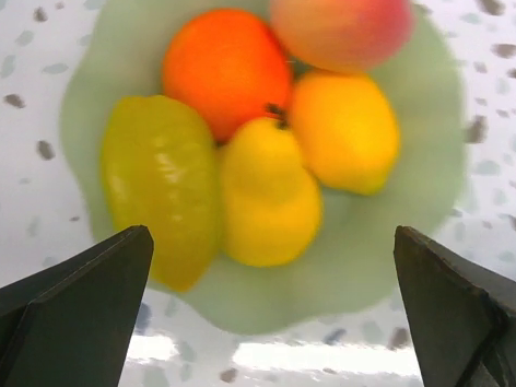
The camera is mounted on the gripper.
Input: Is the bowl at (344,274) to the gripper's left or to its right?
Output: In the photo, the bowl at (344,274) is found to the right of the gripper.
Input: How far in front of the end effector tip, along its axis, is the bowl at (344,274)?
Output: In the pointing direction, the distance still to close between the jaws and the bowl at (344,274) is 3.7 cm.
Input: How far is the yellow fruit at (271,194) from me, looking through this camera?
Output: The yellow fruit at (271,194) appears at a camera distance of 21.6 cm.
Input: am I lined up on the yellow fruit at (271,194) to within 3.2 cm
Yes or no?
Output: no
